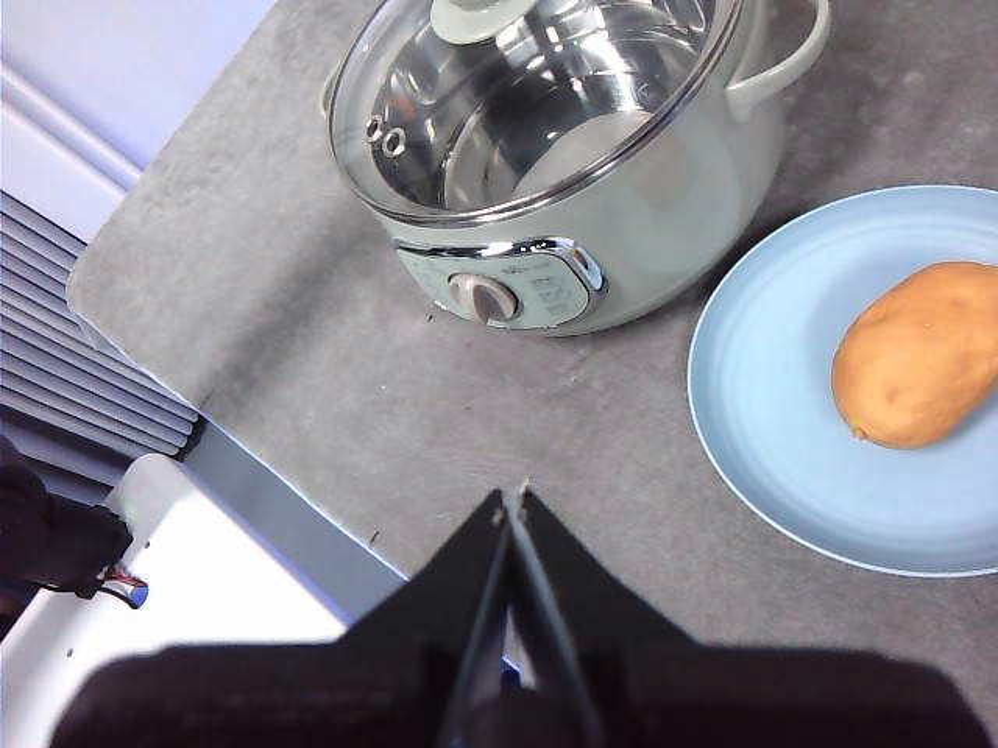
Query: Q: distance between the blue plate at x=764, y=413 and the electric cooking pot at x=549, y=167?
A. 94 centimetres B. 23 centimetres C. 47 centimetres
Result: B
